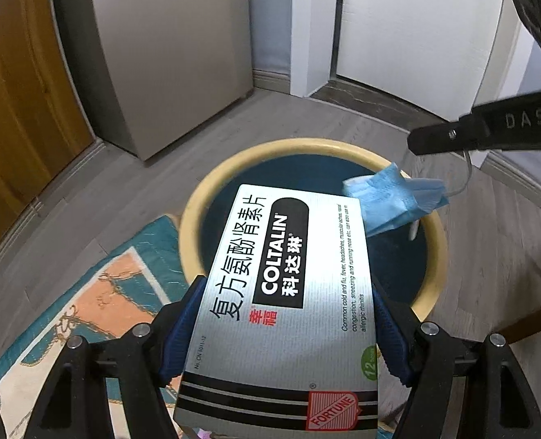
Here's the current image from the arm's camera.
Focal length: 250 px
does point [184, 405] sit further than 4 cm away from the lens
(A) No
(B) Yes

B

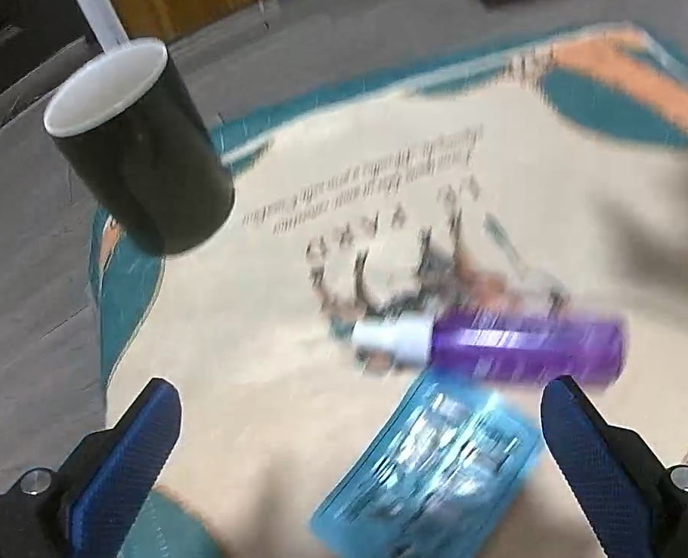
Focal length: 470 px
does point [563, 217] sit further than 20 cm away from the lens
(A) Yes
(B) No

A

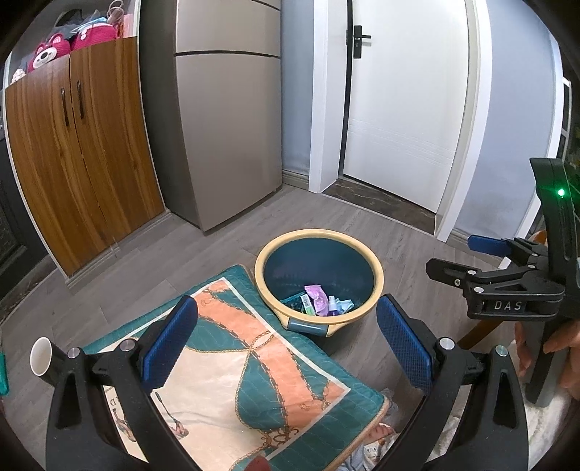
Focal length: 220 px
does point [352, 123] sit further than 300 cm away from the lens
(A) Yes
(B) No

B

